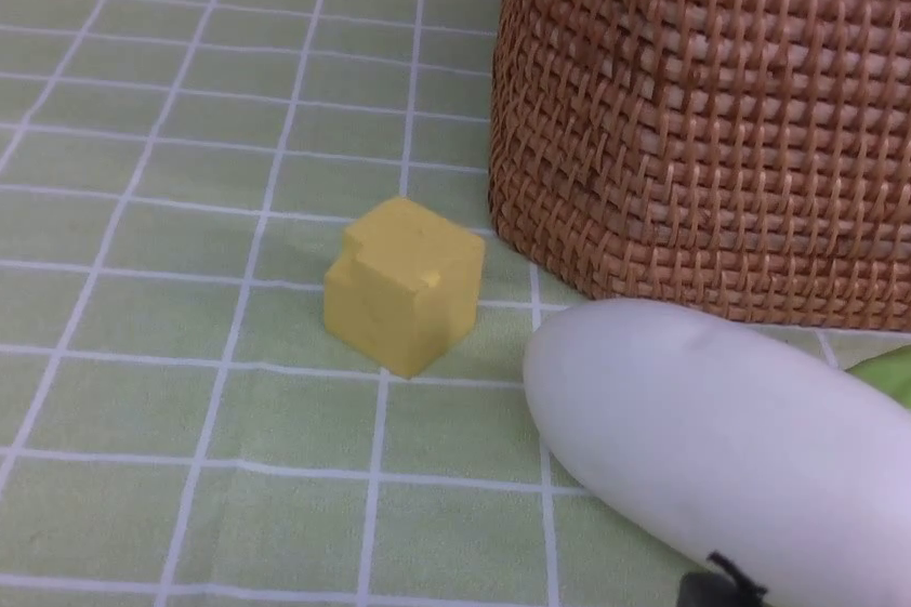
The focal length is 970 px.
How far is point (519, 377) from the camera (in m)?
0.294
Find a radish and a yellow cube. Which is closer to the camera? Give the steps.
Radish: at (736, 446), depth ≈ 21.5 cm
Yellow cube: at (405, 273), depth ≈ 26.8 cm
Comparison: 21.5 < 26.8
Closer to the camera: radish
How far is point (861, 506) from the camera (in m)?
0.205
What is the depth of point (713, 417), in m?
0.218
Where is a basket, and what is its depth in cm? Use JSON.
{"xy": [837, 162], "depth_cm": 27.6}
